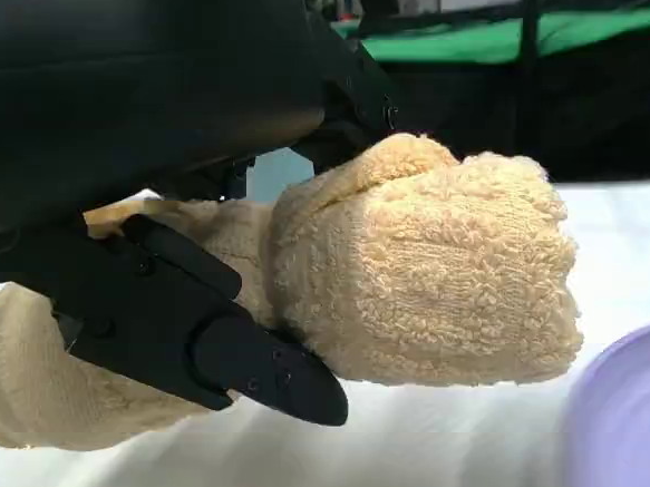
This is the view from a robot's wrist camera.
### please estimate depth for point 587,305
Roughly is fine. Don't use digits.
Nine inches.

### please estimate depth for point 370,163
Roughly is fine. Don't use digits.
Four inches.

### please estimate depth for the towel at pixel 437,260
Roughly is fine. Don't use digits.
Four inches.

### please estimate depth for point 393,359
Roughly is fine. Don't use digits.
Four inches.

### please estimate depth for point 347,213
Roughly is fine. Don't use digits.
Four inches.

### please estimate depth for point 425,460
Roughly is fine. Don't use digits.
Seven inches.

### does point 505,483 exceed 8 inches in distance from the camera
No.

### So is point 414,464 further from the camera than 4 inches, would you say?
Yes.

